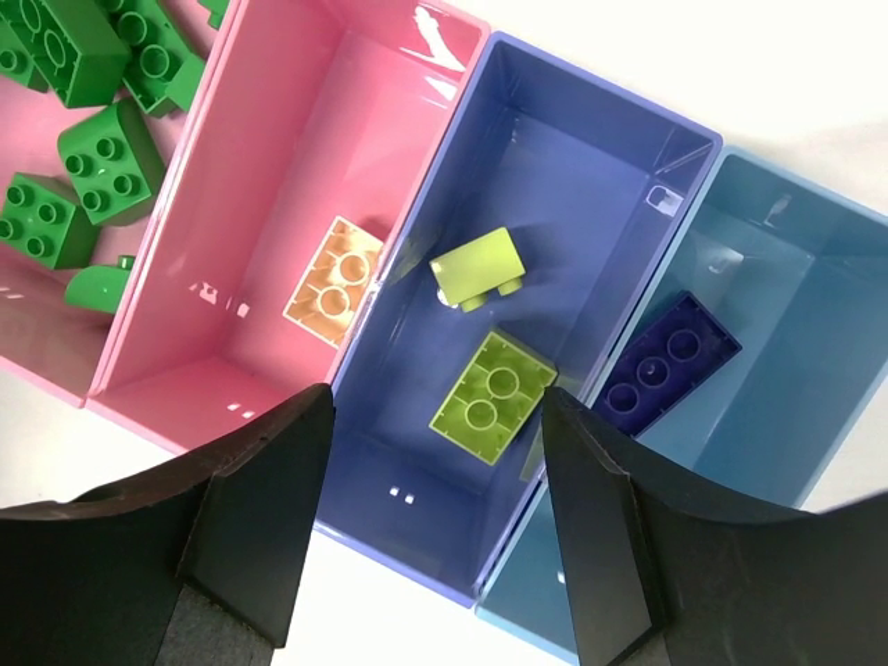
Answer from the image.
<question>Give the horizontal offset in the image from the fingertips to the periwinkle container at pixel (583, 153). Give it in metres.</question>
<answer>Looks like 0.057 m to the right.</answer>
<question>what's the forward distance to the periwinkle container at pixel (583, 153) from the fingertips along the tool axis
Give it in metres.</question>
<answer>Around 0.118 m to go.</answer>
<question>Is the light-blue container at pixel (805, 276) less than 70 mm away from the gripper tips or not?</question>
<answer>No.</answer>
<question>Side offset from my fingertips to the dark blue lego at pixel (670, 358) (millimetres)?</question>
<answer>My estimate is 92 mm to the right.</answer>
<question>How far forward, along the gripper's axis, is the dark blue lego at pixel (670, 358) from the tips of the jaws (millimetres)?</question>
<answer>About 51 mm along the axis.</answer>
